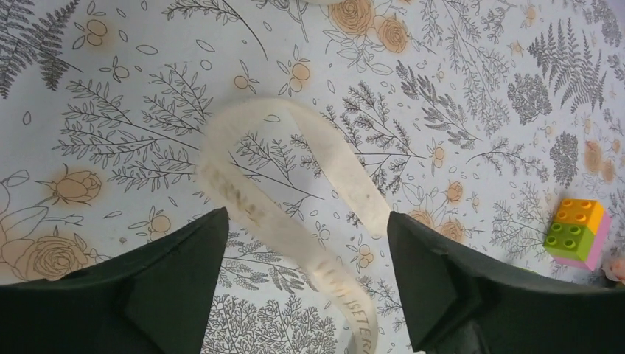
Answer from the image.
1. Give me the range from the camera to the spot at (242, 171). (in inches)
7.9 inches
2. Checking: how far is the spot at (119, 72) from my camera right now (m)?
0.170 meters
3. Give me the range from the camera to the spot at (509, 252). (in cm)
31.5 centimeters
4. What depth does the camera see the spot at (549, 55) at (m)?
0.337 meters
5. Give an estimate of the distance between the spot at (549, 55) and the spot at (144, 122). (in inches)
15.6 inches
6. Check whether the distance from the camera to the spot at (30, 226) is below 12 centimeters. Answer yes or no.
no
